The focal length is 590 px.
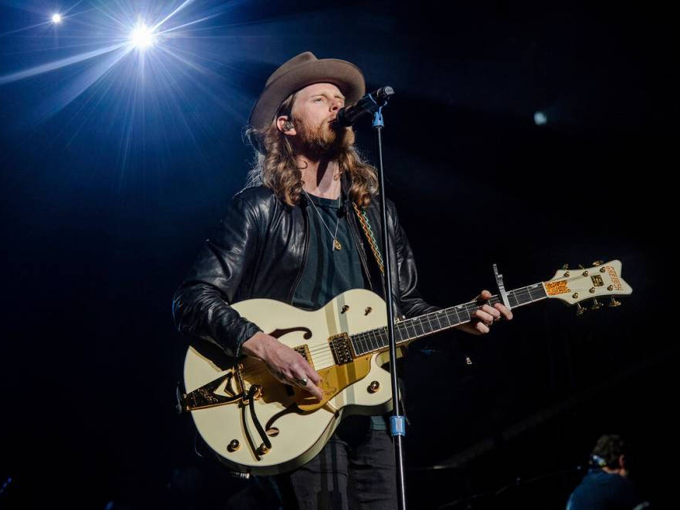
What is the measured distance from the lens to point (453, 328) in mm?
2807

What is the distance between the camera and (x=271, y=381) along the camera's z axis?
2456mm

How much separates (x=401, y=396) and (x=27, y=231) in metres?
3.92

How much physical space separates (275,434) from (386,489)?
0.53 m

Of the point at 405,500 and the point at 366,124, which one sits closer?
the point at 405,500

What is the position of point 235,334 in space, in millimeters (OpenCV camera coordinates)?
(-417, 318, 2377)

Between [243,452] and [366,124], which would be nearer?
[243,452]

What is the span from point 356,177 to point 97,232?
3.03 metres

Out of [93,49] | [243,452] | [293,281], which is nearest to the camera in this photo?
[243,452]

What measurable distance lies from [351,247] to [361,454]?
100 cm

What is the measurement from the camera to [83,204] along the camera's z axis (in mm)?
5197

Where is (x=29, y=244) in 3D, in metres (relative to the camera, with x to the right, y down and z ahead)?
(-2.62, -0.09, 5.07)

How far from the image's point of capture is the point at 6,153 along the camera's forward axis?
16.0ft

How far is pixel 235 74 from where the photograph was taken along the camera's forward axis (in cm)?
523

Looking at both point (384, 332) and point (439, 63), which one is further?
point (439, 63)

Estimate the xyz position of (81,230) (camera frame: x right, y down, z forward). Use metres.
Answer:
(-2.26, -0.21, 5.24)

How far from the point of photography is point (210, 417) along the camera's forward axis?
2.39 metres

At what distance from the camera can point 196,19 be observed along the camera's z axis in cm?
488

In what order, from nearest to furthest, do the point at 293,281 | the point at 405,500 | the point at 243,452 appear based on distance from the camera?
the point at 405,500, the point at 243,452, the point at 293,281

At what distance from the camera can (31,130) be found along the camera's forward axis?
488cm

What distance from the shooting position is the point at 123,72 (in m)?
4.98

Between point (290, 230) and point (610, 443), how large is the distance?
4127mm

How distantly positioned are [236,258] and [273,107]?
3.68 ft
